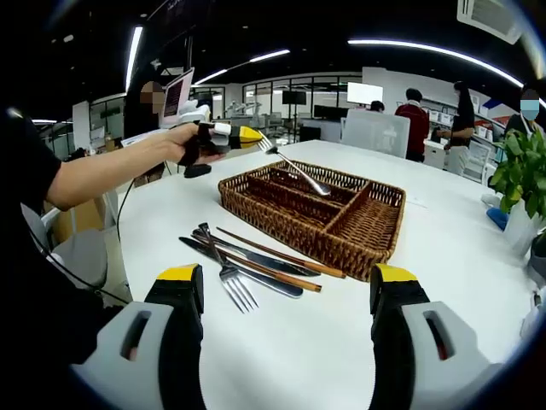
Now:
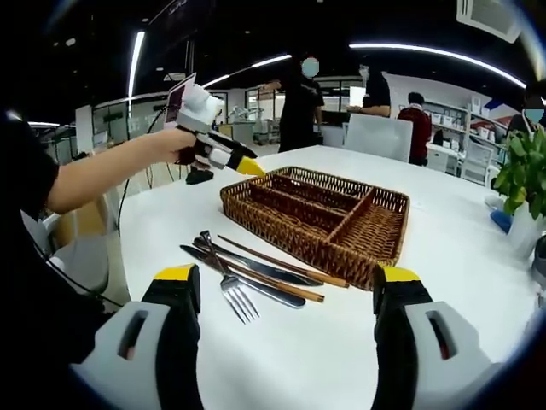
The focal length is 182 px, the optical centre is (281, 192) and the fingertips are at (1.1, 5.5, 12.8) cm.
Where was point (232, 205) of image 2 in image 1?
[230, 197]
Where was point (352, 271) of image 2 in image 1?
[349, 262]
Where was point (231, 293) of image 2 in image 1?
[230, 283]
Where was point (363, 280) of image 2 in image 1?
[360, 271]
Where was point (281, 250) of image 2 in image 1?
[279, 241]
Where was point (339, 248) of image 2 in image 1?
[335, 238]
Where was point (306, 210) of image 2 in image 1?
[303, 202]
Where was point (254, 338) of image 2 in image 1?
[254, 330]
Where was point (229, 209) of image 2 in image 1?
[228, 201]
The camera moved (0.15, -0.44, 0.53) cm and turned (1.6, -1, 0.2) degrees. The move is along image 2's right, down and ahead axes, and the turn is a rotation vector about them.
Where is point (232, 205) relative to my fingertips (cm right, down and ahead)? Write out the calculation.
Same point in image 1: (230, 197)
Lens distortion: small
Corrected for the turn = (230, 197) rotated by (-1.6, 1, -0.2) degrees = (233, 202)
Parallax in y = 202 - 205 = -3 px, too small to triangulate
Estimated depth ≈ 35.4 cm
Right of the camera ≈ -9.9 cm
Down from the camera ≈ 2.7 cm
From the fingertips = (right, down, depth) - fingertips = (-9.9, 2.7, 35.4) - (1.1, 5.5, 12.8) = (-11.0, -2.8, 22.6) cm
Is that point where the fingertips would close? no
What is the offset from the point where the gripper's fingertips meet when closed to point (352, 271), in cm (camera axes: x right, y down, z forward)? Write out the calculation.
Same point in image 1: (349, 262)
Lens distortion: too large to triangulate
Estimated depth ≈ 20.5 cm
Right of the camera ≈ 9.2 cm
Down from the camera ≈ 10.2 cm
From the fingertips = (right, down, depth) - fingertips = (9.2, 10.2, 20.5) - (1.1, 5.5, 12.8) = (8.1, 4.7, 7.7) cm
Is that point where the fingertips would close? no
